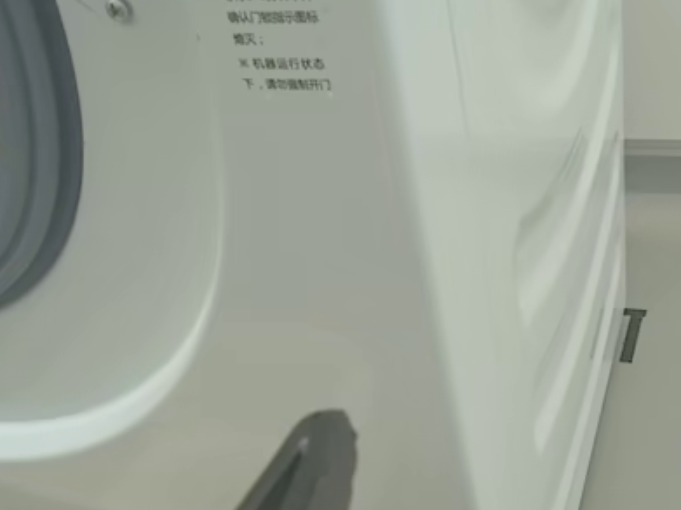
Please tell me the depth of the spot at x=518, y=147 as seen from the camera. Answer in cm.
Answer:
About 38.5 centimeters
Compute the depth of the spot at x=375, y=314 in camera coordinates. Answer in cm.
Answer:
About 32.0 centimeters
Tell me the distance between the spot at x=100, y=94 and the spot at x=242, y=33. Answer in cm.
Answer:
About 8.6 centimeters
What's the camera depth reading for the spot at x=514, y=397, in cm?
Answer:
About 40.7 centimeters
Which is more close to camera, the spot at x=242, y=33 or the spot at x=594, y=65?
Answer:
The spot at x=242, y=33
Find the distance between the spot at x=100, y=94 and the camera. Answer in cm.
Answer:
About 33.8 centimeters
